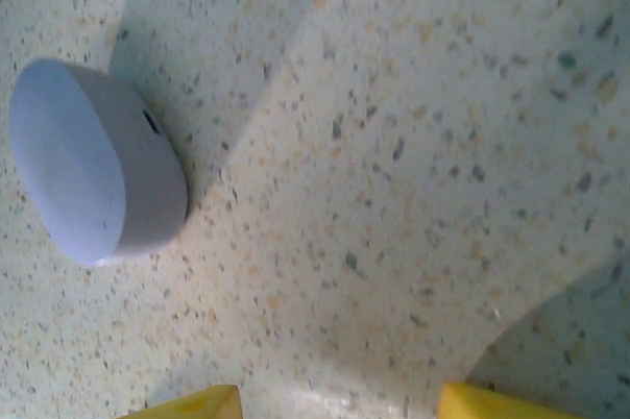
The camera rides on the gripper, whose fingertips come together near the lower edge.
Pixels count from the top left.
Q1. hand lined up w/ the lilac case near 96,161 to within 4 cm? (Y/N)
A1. N.

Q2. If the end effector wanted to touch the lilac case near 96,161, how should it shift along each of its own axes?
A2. 6.1 cm to the left; 4.9 cm up; 3.2 cm forward.

